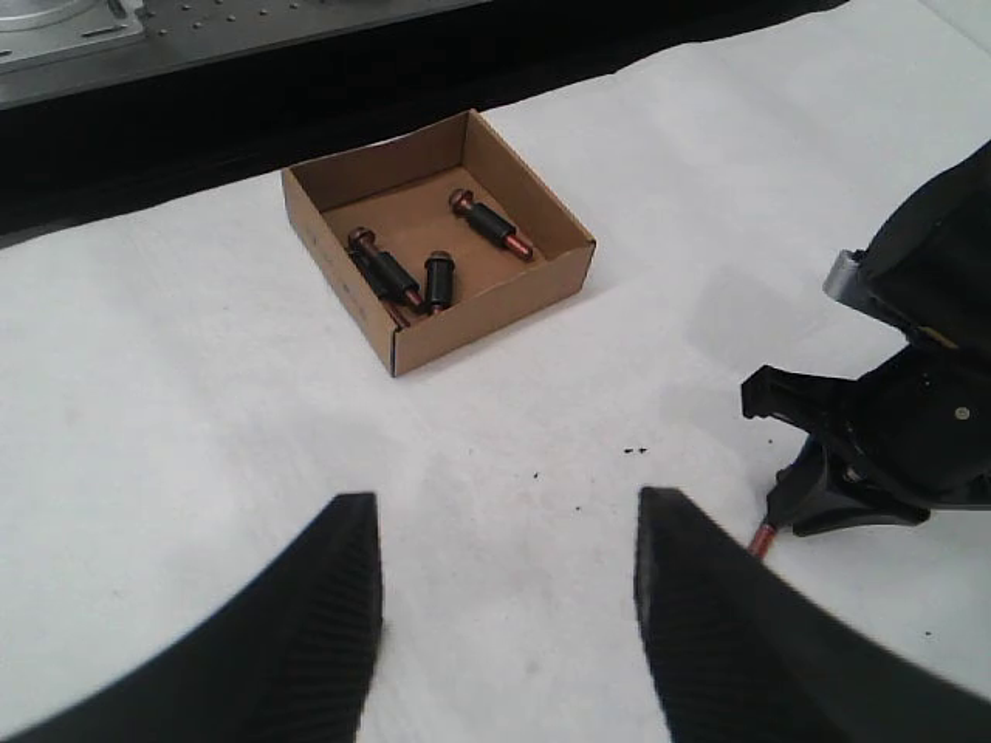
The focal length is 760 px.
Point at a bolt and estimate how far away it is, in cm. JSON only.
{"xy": [762, 536], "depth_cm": 43.1}
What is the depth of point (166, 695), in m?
0.067
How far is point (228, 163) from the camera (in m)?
0.576
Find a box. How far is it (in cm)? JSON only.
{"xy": [493, 307], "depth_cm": 46.8}
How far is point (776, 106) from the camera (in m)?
0.675
